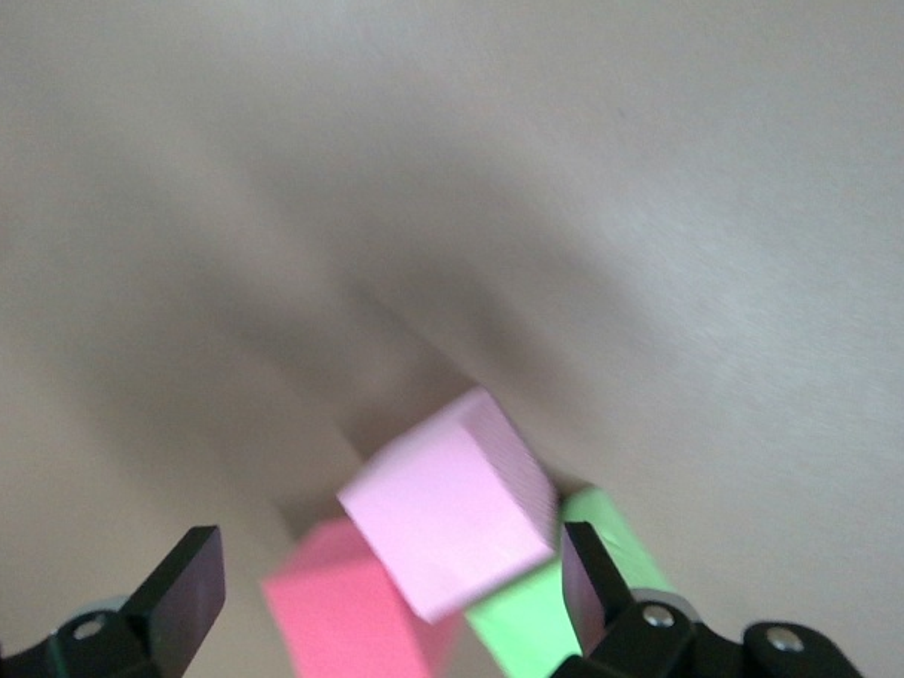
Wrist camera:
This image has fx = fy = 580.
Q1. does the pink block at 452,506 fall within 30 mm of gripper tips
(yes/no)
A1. No.

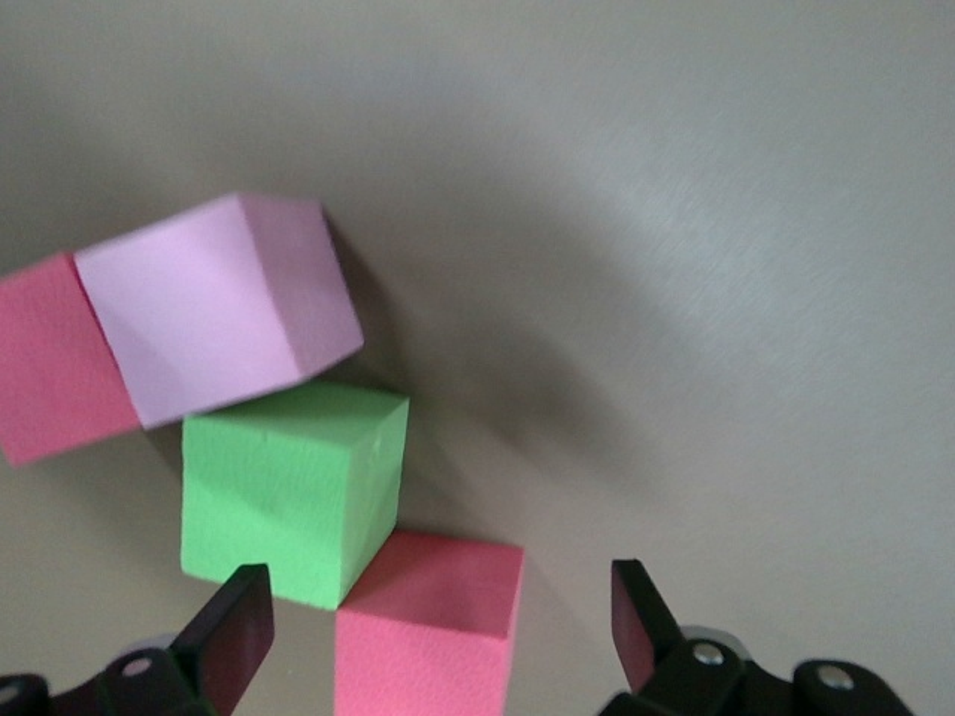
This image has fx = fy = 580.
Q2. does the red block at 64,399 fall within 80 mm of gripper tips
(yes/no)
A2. No.

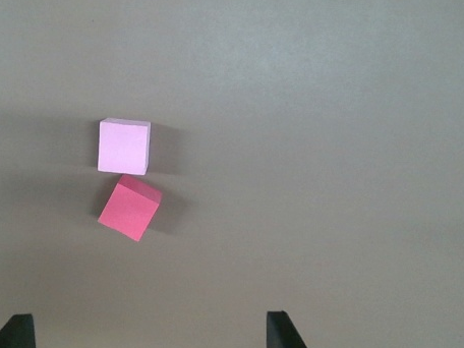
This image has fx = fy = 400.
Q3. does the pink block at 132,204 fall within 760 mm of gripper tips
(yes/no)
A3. Yes.

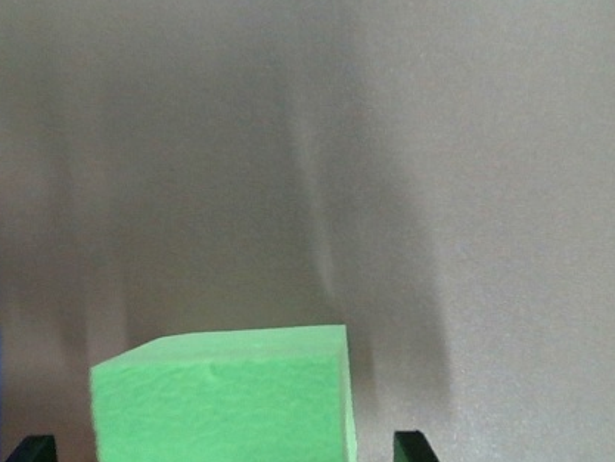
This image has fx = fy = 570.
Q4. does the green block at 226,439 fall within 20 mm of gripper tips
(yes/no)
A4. No.

